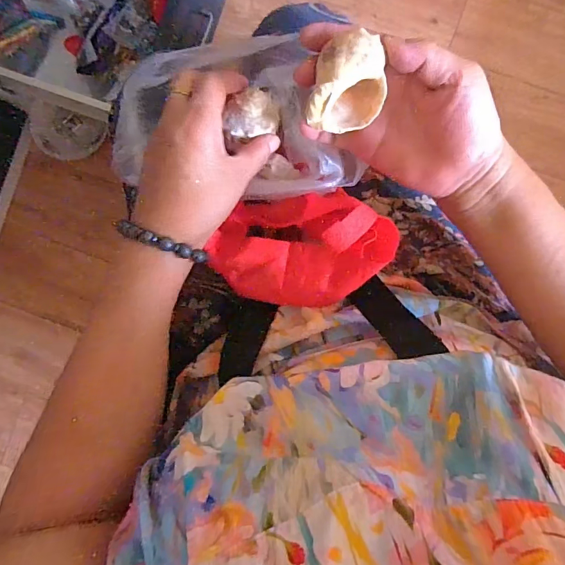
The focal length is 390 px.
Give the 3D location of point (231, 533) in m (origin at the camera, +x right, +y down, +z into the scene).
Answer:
(-0.023, 0.114, 0.201)

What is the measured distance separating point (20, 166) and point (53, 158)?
2.46 inches

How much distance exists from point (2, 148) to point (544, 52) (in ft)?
3.706

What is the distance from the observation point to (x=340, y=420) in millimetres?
249

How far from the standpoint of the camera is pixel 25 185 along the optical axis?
0.843 meters

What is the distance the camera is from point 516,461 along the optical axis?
0.639 ft

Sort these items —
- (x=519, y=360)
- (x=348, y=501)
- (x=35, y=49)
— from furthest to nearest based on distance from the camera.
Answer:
(x=35, y=49), (x=519, y=360), (x=348, y=501)

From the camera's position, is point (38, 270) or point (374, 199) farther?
point (38, 270)

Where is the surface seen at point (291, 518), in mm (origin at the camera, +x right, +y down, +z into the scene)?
(5, 110, 203)

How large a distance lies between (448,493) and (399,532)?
3.6 centimetres

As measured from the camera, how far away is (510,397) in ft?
0.741

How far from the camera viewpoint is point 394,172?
27.2cm

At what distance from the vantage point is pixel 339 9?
78.1cm

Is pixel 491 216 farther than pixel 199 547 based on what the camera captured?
Yes

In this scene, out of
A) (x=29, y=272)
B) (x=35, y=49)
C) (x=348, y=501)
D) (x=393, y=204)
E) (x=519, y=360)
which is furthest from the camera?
(x=29, y=272)

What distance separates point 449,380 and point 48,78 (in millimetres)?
860

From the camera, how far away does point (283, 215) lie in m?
0.320

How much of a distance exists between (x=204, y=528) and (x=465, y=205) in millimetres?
246

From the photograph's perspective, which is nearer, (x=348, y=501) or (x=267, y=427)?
(x=348, y=501)

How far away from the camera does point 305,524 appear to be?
0.649 feet

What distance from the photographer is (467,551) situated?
185 millimetres

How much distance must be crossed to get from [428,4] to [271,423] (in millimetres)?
893

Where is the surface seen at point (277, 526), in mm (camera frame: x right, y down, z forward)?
(-1, 111, 200)
